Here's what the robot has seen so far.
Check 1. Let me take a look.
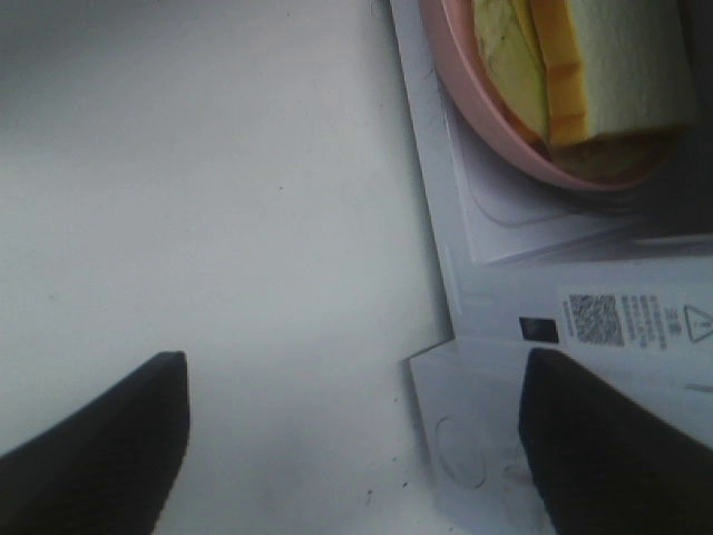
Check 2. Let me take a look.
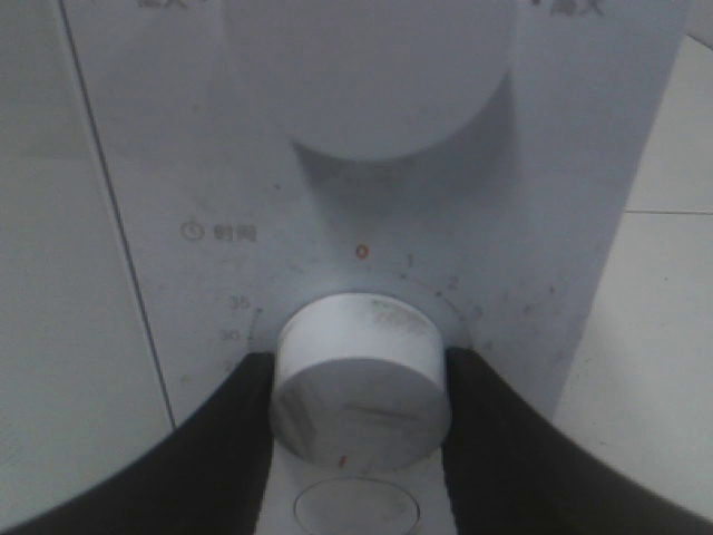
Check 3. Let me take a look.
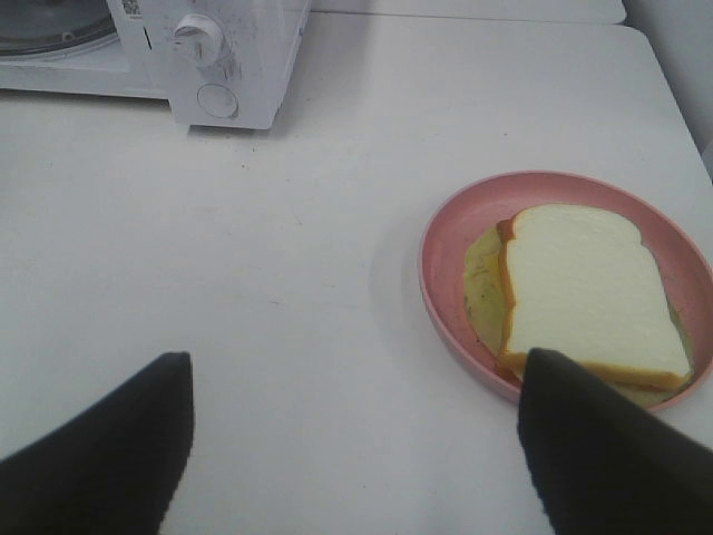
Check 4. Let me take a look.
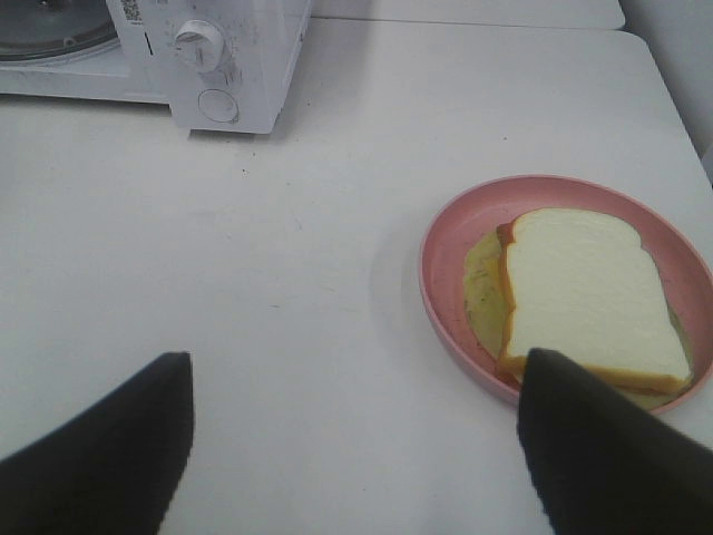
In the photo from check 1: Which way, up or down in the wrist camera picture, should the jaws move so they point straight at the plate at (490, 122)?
up
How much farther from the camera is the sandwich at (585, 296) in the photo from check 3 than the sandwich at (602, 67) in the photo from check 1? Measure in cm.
8.2
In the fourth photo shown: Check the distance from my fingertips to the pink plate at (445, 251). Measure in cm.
32.9
